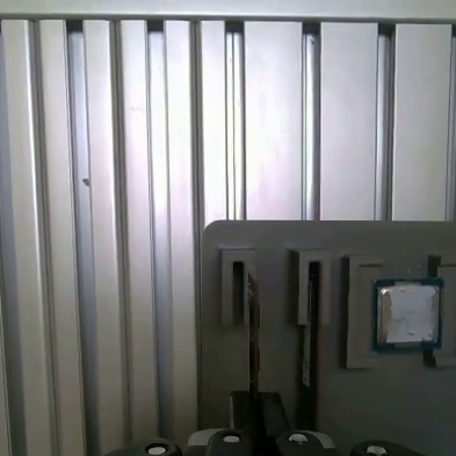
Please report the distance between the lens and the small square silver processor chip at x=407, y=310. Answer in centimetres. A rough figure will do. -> 23
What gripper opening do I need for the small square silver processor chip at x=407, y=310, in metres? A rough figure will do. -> 0.03
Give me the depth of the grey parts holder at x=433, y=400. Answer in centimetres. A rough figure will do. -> 24
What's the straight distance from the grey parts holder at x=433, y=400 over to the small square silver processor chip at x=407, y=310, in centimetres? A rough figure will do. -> 6
